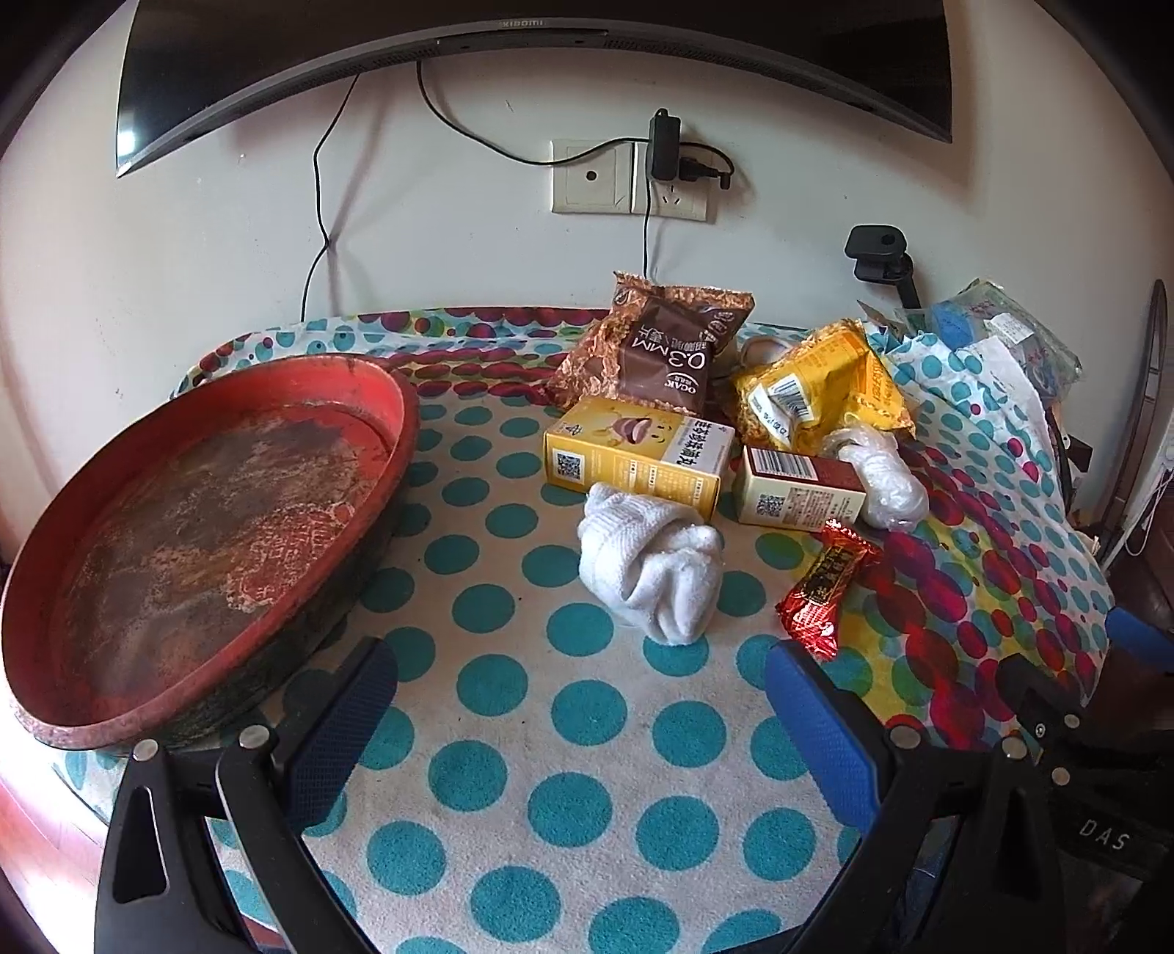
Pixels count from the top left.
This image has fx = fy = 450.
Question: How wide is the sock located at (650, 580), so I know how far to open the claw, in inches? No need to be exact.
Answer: 2 inches.

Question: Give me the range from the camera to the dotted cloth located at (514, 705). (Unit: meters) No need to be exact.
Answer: 0.14 meters.

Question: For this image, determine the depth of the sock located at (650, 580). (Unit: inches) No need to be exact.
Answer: 6 inches.

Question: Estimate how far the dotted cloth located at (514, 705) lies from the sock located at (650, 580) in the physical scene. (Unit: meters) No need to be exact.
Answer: 0.06 meters.

